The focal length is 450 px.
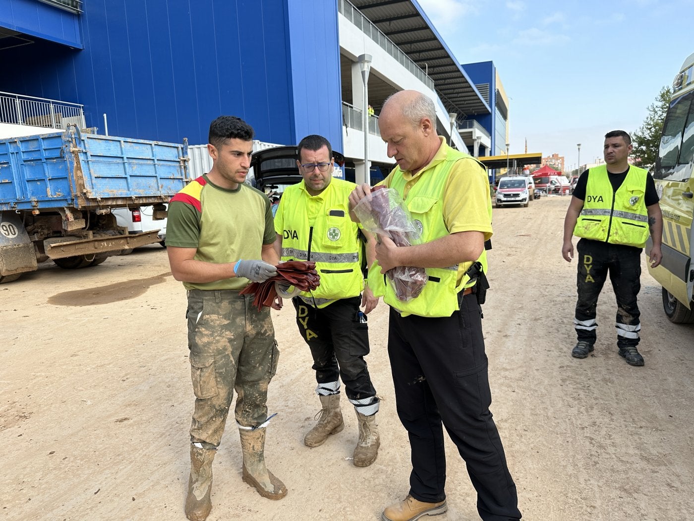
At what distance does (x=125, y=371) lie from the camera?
4348 mm

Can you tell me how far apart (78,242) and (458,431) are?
27.7 ft

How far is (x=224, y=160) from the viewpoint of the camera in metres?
2.33

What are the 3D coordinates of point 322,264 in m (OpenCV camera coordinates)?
(-0.16, 0.03, 2.92)

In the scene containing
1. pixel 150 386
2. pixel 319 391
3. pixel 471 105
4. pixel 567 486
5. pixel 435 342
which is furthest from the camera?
pixel 471 105

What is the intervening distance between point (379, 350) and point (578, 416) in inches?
78.0

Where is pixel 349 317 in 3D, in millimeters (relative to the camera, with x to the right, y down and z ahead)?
(14, 369, 2910)

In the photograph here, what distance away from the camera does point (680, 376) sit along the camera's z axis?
3836 millimetres

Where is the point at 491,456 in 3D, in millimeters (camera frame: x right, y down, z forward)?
(645, 876, 2006)

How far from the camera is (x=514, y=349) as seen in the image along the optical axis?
460cm

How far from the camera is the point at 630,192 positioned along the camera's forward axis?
4.07 meters

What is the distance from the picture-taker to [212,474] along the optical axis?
9.09 ft

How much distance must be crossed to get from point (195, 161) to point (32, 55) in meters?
11.4

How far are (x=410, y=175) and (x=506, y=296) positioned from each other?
4981 millimetres

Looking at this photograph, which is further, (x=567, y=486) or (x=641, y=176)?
(x=641, y=176)

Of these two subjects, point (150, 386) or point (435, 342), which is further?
point (150, 386)

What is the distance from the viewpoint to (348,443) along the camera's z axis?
3088 millimetres

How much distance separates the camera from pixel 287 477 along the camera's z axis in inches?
108

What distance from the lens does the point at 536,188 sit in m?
46.3

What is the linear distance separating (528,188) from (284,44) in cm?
1816

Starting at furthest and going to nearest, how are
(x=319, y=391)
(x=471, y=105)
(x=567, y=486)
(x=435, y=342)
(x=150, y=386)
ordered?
(x=471, y=105)
(x=150, y=386)
(x=319, y=391)
(x=567, y=486)
(x=435, y=342)

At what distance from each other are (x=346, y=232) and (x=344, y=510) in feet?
5.34

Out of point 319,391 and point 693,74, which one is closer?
point 319,391
